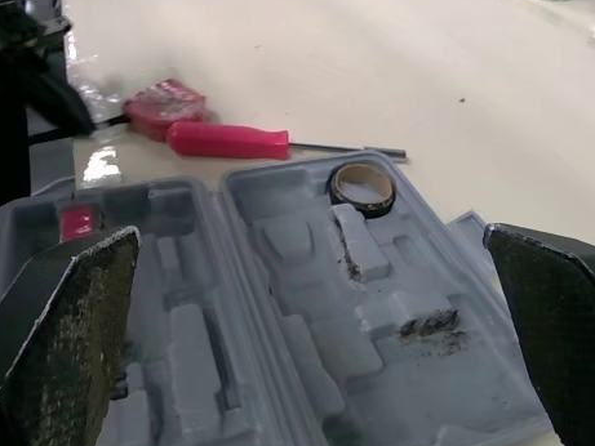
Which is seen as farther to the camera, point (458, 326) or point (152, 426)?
point (458, 326)

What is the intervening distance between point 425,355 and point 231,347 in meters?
0.095

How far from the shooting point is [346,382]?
23.3 cm

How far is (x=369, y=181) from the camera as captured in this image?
33.3 cm

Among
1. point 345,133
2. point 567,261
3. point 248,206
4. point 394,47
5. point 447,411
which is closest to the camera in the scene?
point 567,261

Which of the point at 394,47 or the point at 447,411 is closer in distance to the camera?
the point at 447,411

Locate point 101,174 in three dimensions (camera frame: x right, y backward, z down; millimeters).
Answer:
(-137, -338, -34)

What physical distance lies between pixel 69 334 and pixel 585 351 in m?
0.072

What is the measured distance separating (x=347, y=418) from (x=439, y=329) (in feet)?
0.235

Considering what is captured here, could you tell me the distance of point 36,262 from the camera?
0.230 ft

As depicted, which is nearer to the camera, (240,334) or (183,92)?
(240,334)

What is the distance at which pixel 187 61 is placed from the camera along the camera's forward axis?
1.519ft

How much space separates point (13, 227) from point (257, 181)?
0.148m

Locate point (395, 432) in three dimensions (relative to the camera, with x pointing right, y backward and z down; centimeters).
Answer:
(4.1, -21.8, 9.0)

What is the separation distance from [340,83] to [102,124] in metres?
0.207

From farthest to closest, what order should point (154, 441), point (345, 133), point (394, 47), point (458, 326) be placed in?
point (394, 47)
point (345, 133)
point (458, 326)
point (154, 441)

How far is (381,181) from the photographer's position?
33.2 centimetres

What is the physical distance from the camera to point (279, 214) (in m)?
0.311

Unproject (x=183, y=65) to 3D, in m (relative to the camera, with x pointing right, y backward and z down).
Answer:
(-0.107, -0.457, -0.148)

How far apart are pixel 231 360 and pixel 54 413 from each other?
0.169 m

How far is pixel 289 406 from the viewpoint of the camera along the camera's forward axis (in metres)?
0.212

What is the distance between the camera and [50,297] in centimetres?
6.3

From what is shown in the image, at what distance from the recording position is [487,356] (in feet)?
0.833
